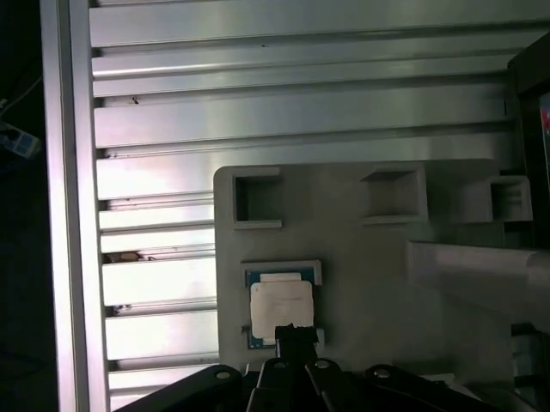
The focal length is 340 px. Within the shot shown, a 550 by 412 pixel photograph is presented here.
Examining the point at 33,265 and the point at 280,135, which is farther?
the point at 33,265

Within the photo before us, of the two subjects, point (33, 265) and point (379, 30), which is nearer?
point (379, 30)

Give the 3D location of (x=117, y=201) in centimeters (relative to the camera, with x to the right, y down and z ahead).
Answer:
(-12.0, -0.7, 25.7)

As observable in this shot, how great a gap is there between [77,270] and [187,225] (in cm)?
8.9

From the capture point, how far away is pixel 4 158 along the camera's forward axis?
1046 mm

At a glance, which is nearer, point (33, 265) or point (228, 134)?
point (228, 134)

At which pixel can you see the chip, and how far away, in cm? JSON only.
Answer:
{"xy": [281, 304], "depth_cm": 23.4}

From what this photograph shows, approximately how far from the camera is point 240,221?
222 mm

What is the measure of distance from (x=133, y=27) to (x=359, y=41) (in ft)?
0.581

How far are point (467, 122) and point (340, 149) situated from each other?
0.103m

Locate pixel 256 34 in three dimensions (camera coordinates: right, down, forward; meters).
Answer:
(-0.014, -0.137, 0.264)

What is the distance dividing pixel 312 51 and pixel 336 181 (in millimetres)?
105

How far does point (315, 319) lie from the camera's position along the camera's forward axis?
0.247 m

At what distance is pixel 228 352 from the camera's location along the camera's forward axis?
0.801ft

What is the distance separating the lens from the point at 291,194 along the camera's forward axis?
252 millimetres

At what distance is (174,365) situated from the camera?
0.827ft

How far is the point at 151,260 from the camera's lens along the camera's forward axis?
0.256 meters

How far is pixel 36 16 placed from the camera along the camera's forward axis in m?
1.093
